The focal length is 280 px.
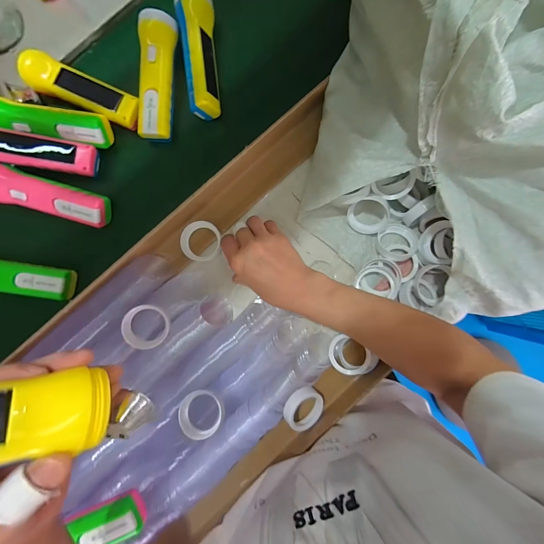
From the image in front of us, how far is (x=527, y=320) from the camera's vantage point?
2.980 ft

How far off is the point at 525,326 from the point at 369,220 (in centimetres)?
96.9

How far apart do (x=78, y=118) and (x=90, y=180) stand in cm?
8.1

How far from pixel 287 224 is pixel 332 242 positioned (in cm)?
6.9

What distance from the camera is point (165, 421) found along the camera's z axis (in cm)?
36.8

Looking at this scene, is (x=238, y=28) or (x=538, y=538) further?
(x=238, y=28)

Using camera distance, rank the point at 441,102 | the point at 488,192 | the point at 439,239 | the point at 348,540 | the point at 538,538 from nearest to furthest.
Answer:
the point at 538,538
the point at 348,540
the point at 441,102
the point at 488,192
the point at 439,239

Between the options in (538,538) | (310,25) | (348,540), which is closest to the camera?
(538,538)

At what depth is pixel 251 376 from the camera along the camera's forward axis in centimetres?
36.2

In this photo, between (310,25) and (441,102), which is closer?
(441,102)

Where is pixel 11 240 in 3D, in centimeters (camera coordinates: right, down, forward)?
(-42.6, -5.2, 47.3)

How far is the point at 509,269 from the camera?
281 mm

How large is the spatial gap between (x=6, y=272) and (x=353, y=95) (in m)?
0.51

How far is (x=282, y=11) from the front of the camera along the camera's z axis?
0.45 meters

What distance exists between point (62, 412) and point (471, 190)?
1.240 ft

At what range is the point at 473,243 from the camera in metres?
0.29

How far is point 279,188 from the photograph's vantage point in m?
0.40

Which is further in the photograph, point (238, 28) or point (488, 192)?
point (238, 28)

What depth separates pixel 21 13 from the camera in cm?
43.9

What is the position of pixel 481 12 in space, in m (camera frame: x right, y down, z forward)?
(0.137, -0.169, 0.174)

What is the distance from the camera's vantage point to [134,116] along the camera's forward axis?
0.40 metres

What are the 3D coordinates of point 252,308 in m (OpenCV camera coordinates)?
(-0.025, 0.049, 0.379)

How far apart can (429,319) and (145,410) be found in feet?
0.96
